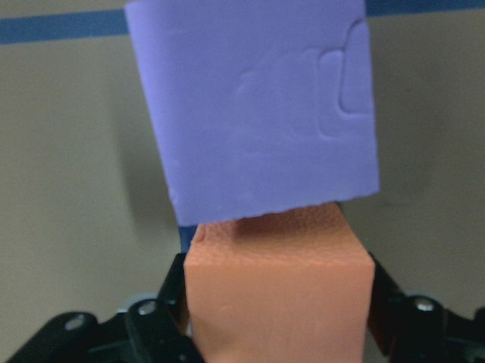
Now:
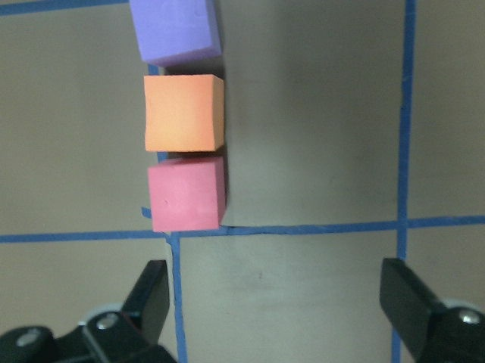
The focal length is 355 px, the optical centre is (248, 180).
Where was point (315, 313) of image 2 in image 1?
out of view
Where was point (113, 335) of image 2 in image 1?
on the gripper
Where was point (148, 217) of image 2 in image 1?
out of view
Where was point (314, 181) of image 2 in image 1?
out of view
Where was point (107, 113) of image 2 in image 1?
[90, 263]
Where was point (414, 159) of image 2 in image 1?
out of view
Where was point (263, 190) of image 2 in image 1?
out of view
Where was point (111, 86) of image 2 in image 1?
[96, 212]
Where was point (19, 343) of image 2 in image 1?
on the gripper
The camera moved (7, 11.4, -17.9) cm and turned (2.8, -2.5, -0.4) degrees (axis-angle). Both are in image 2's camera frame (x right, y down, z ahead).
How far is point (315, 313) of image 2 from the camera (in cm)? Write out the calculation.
Same point in image 1: out of view, so can't triangulate
Estimated depth ≈ 38.5 cm
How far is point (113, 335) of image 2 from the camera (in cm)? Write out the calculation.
Same point in image 1: it moves with the camera, so can't triangulate
Estimated depth ≈ 9.2 cm
